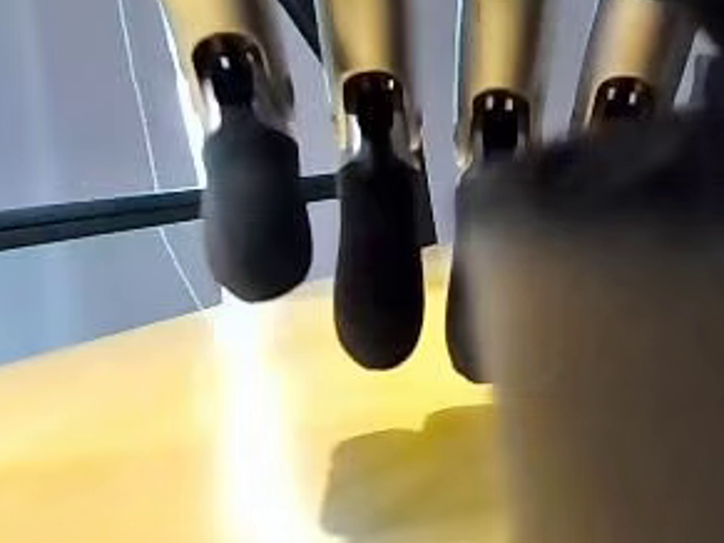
Query: Judging from the image, how far is point (461, 539) from point (695, 332), in centimeters? Leave out the unit.
Result: 4.5
Query: Tell me the distance from the viewpoint to point (695, 332). Use centimeters. Leave out the unit.
Result: 7.6
Query: Depth reading at point (371, 88), in centimeters? Leave out the unit.
Result: 13.4
Query: hey which is further back, point (461, 539) or point (414, 442)
Result: point (414, 442)
Query: Which is closest to the camera between point (411, 153) and point (598, 168)?
Result: point (598, 168)
Query: Tell me the distance from the viewpoint to point (180, 38). Use centimeters. Leave out the unit.
Result: 12.3
Query: What's the straight distance from point (180, 38) over to point (411, 153), in centimeters? Leave out the unit.
Result: 4.0
Query: How far is point (414, 442) from point (371, 88), in centimeters? Leave out the unit.
Result: 6.3
